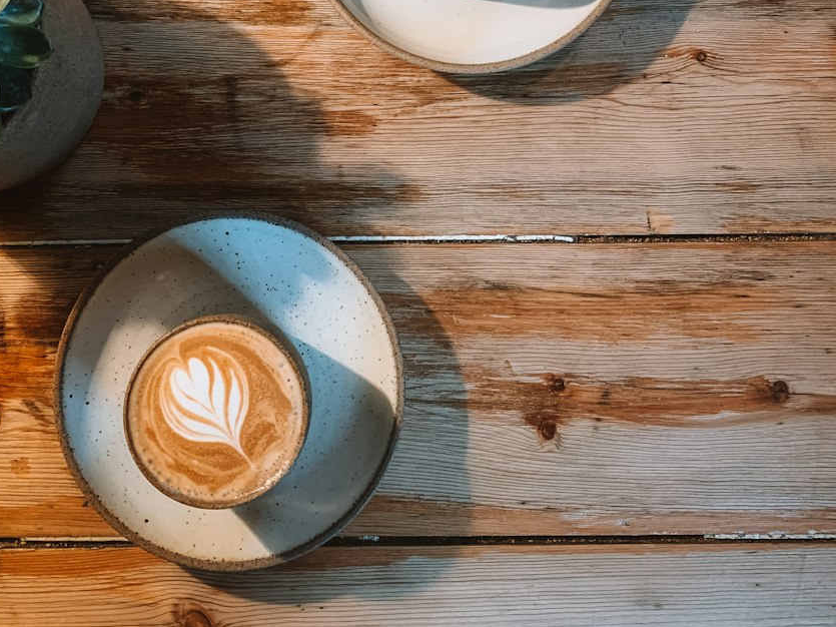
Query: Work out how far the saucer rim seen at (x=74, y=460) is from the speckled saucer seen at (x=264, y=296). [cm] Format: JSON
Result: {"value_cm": 10.4}
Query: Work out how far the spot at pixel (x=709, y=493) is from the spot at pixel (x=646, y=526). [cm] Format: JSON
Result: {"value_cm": 3.2}
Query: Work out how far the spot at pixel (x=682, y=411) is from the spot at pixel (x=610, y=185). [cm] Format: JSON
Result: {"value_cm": 10.8}
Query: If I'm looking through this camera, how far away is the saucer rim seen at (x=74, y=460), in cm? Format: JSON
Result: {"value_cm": 53.2}
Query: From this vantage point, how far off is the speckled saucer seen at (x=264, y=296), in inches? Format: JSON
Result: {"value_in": 21.5}
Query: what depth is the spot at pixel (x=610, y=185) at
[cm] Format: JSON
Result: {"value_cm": 58.4}
